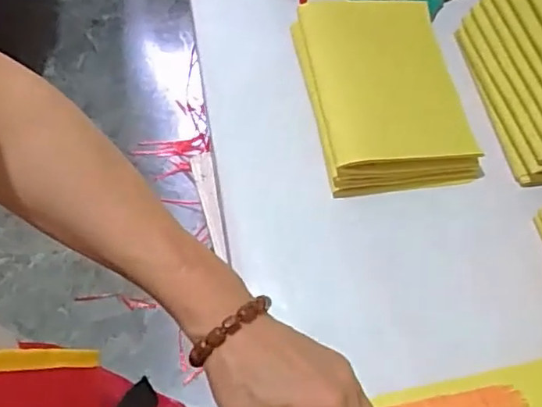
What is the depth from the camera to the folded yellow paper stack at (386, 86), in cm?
47.4
